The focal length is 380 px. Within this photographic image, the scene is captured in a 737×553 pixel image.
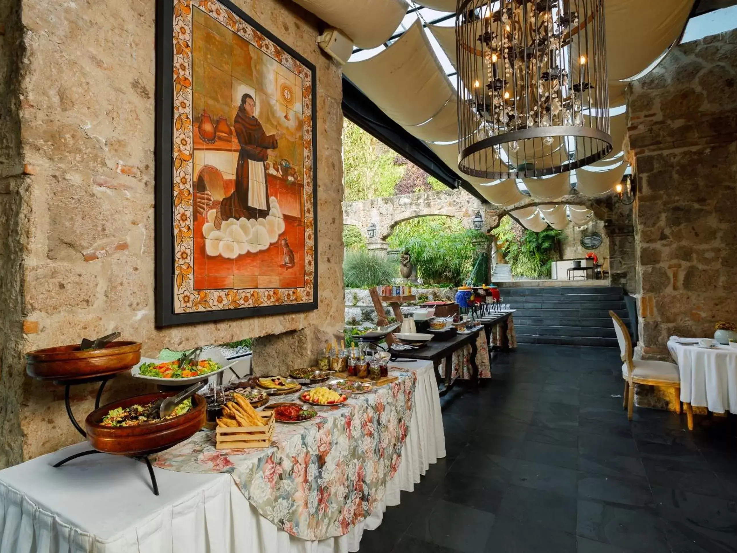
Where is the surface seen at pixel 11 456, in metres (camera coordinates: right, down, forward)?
(-1.24, 0.62, 1.28)

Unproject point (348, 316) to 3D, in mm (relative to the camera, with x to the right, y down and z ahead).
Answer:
(-455, 881, 8334)

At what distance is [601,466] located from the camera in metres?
2.74

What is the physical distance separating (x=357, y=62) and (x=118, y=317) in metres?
2.85

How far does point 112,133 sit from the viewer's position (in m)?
1.51

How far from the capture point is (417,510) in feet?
7.16

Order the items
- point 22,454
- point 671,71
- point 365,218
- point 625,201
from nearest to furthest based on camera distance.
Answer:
point 22,454 → point 671,71 → point 625,201 → point 365,218

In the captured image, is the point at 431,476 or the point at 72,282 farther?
the point at 431,476

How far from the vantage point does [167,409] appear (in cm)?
113

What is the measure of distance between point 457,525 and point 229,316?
5.39ft

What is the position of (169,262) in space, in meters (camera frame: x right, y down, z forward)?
(-0.88, -0.06, 1.66)

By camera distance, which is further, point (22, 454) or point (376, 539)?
point (376, 539)

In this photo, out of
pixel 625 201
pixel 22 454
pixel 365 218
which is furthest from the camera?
pixel 365 218

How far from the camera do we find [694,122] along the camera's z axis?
153 inches

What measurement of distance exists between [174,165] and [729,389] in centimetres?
425

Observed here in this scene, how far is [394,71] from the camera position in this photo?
3428 mm

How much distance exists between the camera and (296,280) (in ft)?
7.94

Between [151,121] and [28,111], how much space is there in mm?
456

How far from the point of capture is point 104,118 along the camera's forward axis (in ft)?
4.84

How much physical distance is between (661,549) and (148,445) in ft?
7.72

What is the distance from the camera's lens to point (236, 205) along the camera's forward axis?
195cm

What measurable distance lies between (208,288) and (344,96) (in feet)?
9.32

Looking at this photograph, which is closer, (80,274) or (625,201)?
(80,274)
